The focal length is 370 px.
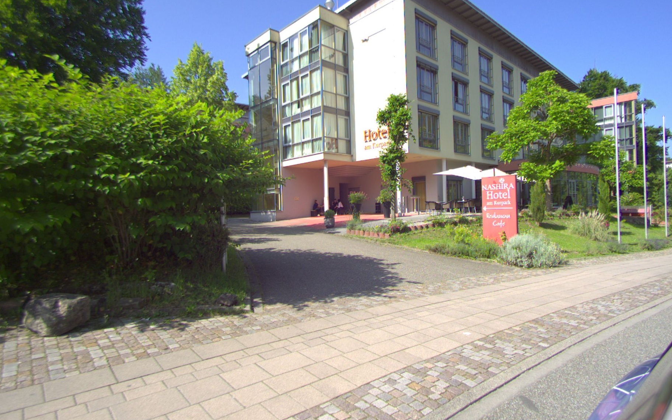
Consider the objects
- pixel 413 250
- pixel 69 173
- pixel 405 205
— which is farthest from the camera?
pixel 405 205

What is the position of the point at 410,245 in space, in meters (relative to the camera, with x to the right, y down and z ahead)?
(2.55, 1.17, 12.53)

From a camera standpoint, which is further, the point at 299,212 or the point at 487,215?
the point at 299,212

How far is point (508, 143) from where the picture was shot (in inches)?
857

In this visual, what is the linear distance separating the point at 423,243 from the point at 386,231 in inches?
67.0

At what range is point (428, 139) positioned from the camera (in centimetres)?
2373

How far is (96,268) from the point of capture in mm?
5592

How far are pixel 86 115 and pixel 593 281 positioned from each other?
31.5 ft

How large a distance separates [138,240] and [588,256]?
13076 mm

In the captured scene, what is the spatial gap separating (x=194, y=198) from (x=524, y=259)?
942cm

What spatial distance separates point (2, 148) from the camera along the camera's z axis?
179 inches

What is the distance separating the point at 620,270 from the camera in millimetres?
9241

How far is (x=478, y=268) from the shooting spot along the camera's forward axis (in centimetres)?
944

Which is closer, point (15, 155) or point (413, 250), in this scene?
point (15, 155)

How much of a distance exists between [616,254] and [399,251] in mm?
8290

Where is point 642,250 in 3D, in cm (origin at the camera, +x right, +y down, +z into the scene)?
(1251, 159, 1509)

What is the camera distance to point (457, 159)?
27.0m

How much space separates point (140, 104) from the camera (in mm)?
5258

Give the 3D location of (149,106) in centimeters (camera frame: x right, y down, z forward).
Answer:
(-244, -130, 474)

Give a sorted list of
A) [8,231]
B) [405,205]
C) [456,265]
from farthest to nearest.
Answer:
[405,205] → [456,265] → [8,231]

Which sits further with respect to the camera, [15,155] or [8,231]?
[8,231]

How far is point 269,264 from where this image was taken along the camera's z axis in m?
8.49

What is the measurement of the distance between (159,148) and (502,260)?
933 cm
